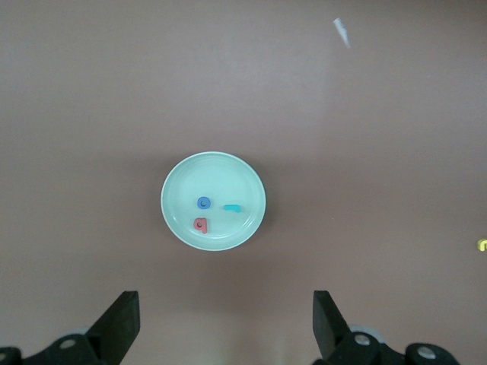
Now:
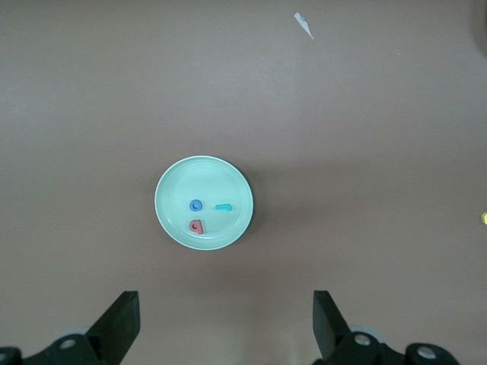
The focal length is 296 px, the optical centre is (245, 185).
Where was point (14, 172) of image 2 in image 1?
[1, 145]
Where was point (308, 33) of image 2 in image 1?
[345, 41]
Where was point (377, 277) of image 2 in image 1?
[372, 290]
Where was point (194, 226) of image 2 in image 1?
[199, 225]
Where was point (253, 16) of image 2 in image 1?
[292, 13]
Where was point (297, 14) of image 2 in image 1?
[337, 20]
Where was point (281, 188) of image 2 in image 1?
[293, 195]
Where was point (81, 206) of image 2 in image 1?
[76, 190]
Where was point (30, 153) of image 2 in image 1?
[22, 126]
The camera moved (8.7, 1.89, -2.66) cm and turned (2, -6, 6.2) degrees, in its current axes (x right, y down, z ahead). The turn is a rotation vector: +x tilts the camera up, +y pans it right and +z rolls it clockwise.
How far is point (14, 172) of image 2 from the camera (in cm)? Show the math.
Match in image 1: (1, 145)
Lens distortion: small
With the camera's turn undone = (1, 145) rotated by (-2, 6, -6.2) degrees = (48, 181)
Shift in x = 48 - 14 = 34 px
Pixels from centre = 48 - 245 = -197 px
Depth = (focal length · move right - pixels from centre · move ahead) / shift = (296 · 8.7 - (-197) · (-2.66)) / 34 = (2575.2 - 524.02) / 34 = 2051.18 / 34 = 60.3 cm
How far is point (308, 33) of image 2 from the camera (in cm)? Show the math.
Match in image 1: (345, 41)
Lens distortion: small
With the camera's turn undone = (345, 41) rotated by (-2, 6, -6.2) degrees = (363, 36)
Shift in x = 363 - 308 = 55 px
Pixels from centre = 363 - 245 = 118 px
Depth = (focal length · move right - pixels from centre · move ahead) / shift = (296 · 8.7 - 118 · (-2.66)) / 55 = (2575.2 - (-313.88)) / 55 = 2889.08 / 55 = 52.5 cm
